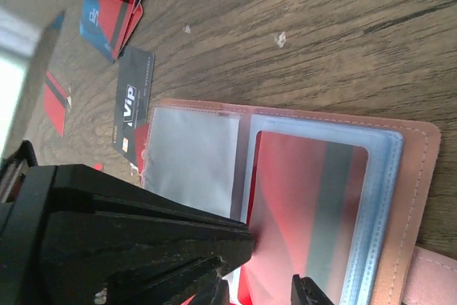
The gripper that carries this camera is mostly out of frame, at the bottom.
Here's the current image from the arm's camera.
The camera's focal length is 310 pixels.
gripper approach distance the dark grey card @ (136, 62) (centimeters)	17.4
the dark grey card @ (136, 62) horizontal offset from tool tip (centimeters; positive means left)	+9.2
